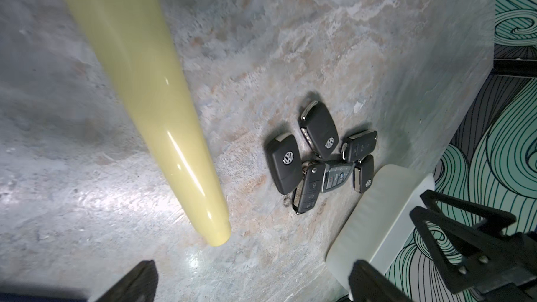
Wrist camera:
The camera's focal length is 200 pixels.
Q: Is the gripper going to be short of the car key at (307, 192) even after moving 0.2 m in the direction it points? Yes or no?
A: no
Q: how far do my fingers have to go to hit the pale yellow tapered rod, each way
(Unit: meters) Roughly is fine. Number only. Count left and down and forward as positive.
A: [0.05, -0.10, 0.03]
Q: What's the left-right separation from the fingertips to the car key at (307, 192), in meters? Roughly is fine. Number only. Count left as positive.
A: -0.07
